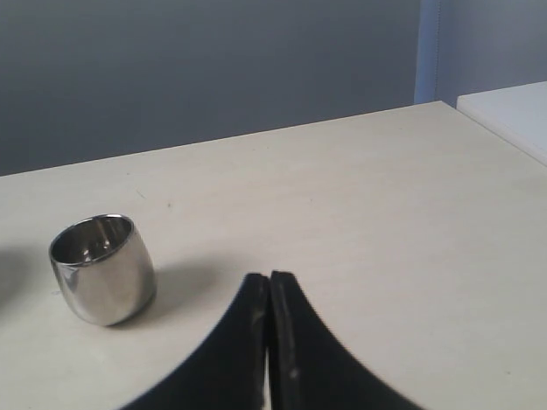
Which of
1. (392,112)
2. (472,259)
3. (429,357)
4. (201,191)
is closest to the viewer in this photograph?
(429,357)

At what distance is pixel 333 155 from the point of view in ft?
1.91

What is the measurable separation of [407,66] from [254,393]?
98.0cm

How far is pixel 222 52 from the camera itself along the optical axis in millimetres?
869

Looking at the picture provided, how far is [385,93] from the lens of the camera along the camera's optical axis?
967mm

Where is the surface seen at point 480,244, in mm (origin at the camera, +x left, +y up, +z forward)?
(-189, -36, 401)

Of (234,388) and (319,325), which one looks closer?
(234,388)

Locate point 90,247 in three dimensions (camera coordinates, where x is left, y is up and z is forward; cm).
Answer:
(15.9, -3.7, 37.9)

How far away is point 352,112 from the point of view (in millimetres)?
980

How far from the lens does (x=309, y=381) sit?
0.07 metres

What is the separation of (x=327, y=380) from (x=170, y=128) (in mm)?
923

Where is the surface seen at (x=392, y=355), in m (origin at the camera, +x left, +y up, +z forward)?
(-0.086, -0.108, 0.317)

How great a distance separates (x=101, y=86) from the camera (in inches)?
34.37

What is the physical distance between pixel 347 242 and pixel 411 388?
6.22 inches

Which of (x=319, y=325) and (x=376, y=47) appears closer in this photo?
(x=319, y=325)

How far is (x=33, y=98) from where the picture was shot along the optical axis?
0.87 meters

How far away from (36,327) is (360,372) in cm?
38.9

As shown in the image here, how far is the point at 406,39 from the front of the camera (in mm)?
908

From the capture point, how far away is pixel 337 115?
980 mm

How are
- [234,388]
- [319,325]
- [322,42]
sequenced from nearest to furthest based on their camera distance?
[234,388]
[319,325]
[322,42]

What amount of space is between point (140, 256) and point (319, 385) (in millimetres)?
317

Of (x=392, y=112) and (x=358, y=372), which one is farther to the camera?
(x=392, y=112)

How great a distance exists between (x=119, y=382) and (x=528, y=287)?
0.33 metres
